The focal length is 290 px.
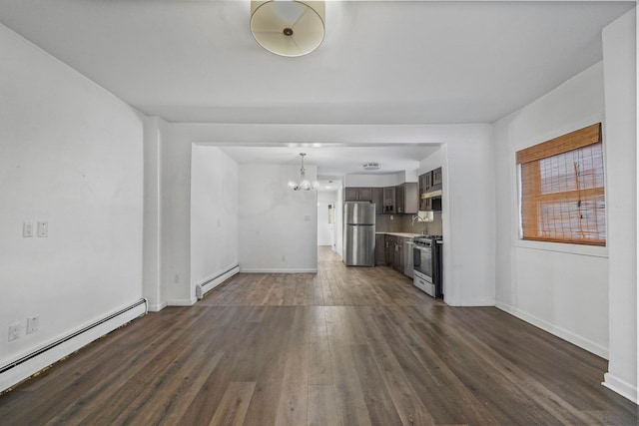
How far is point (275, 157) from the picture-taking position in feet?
19.3

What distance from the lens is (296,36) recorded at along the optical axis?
1864 mm

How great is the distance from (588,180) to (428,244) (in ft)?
7.54

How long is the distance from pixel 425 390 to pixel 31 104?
3.55 meters

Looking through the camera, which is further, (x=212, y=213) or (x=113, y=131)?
(x=212, y=213)

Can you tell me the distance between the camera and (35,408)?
179 cm

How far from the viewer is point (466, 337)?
9.49 feet

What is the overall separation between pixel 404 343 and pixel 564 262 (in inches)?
69.4

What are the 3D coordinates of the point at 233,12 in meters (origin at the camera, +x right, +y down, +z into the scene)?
(-0.55, -1.28, 1.85)

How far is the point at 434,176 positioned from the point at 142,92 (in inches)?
188

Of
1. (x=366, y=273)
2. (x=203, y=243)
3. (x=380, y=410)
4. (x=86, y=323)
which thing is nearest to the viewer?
(x=380, y=410)

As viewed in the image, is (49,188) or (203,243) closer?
(49,188)

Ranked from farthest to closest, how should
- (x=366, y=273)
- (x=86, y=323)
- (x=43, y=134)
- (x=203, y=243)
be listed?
(x=366, y=273) > (x=203, y=243) > (x=86, y=323) > (x=43, y=134)

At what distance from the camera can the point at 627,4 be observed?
1839 mm

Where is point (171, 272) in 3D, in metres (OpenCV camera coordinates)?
(-2.00, 0.81, 3.92)

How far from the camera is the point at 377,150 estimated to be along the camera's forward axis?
529cm

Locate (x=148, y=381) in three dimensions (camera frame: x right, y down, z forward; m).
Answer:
(-1.24, 1.22, 2.10)

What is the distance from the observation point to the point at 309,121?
3.81 metres

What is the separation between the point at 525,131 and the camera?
3393 millimetres

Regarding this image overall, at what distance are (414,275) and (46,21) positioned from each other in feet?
17.5

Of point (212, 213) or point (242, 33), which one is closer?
point (242, 33)

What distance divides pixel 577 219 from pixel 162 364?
388cm

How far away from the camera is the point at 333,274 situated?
20.8ft
